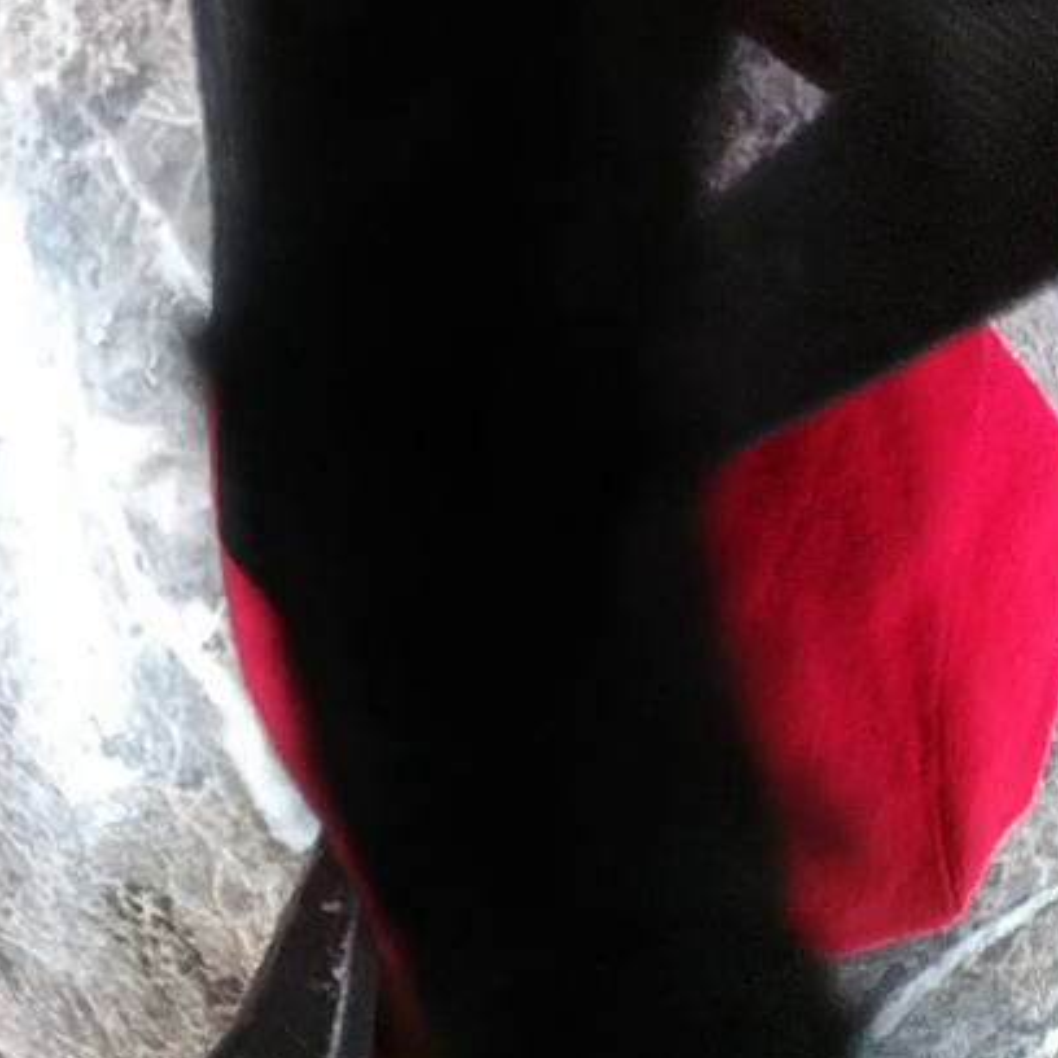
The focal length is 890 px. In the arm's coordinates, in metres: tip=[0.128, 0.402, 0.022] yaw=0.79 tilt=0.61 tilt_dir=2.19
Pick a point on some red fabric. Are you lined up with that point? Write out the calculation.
Red fabric: at (893, 545)
Spot straight below the gripper: (400, 765)
Error right in the image ≈ 0.059 m
Error up in the image ≈ 0.024 m
Image right, in the arm's axes = (cos(yaw), sin(yaw)) = (cos(0.79), sin(0.79)) = (0.704, 0.710)
Image up, in the arm's axes = (-sin(yaw), cos(yaw)) = (-0.710, 0.704)
Move = error right × image right + error up × image up = 0.059 × (0.704, 0.710) + 0.024 × (-0.710, 0.704) = (0.024, 0.059) m
New position = tip + move = (0.128, 0.402) + (0.024, 0.059) = (0.152, 0.461) m
Length of the move = √(0.024² + 0.059²) = 0.064 m
Lined up (within 0.02 m)? 0.064 ≥ 0.02, so no
